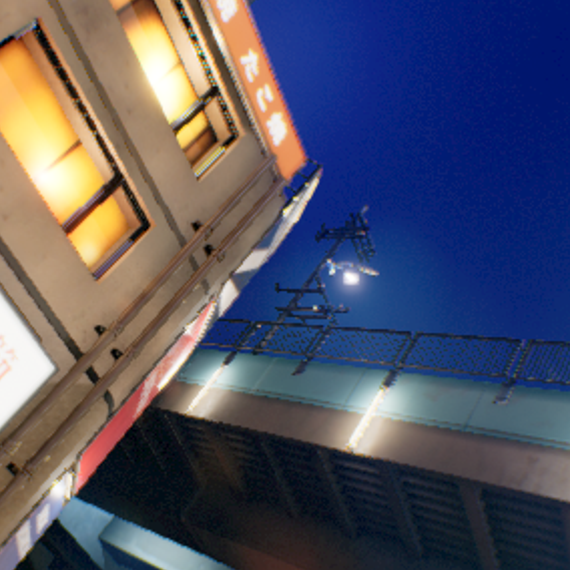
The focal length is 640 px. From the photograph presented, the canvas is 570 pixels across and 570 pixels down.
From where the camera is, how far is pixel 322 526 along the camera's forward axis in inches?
686

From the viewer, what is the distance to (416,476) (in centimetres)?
1468

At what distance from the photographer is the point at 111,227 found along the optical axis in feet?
36.3

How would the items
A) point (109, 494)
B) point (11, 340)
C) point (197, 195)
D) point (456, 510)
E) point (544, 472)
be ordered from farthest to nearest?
1. point (109, 494)
2. point (456, 510)
3. point (544, 472)
4. point (197, 195)
5. point (11, 340)

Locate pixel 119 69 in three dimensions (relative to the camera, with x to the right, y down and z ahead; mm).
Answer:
(-2741, -3494, 10459)

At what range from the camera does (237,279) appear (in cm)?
1466

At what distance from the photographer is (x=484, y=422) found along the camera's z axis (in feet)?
46.4

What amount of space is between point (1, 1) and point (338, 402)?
444 inches

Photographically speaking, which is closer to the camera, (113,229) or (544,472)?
(113,229)

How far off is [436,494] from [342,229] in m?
11.4

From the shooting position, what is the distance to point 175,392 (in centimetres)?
1865

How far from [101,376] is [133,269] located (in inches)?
74.8

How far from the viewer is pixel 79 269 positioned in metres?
9.82

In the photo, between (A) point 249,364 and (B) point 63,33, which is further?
(A) point 249,364

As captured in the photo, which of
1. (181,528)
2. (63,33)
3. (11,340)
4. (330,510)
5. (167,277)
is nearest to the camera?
(11,340)

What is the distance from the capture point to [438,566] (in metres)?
15.6

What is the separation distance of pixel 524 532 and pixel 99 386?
918 centimetres

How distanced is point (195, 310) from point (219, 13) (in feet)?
17.9

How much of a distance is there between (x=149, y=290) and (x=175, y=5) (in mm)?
5159

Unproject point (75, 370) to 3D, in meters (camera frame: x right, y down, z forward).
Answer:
(-3.22, 1.32, 9.37)

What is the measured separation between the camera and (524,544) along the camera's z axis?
1393 cm

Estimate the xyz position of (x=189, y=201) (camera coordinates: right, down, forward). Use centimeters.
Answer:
(-180, -150, 1182)

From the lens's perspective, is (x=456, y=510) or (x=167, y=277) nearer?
(x=167, y=277)
